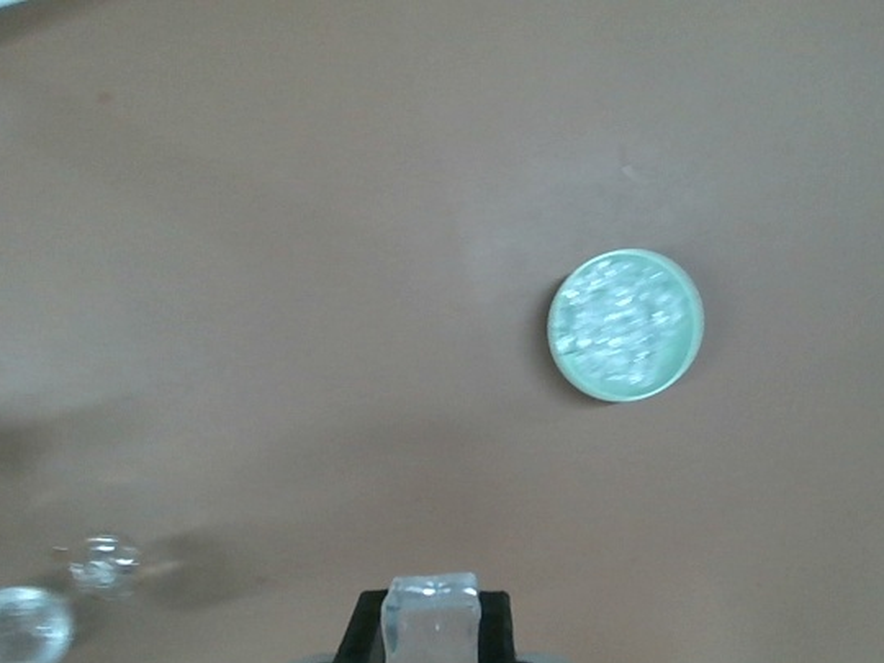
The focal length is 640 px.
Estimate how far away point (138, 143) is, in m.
0.595
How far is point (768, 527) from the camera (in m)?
0.647
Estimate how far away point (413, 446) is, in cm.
63.3
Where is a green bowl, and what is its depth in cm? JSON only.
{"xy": [626, 318], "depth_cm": 58.6}
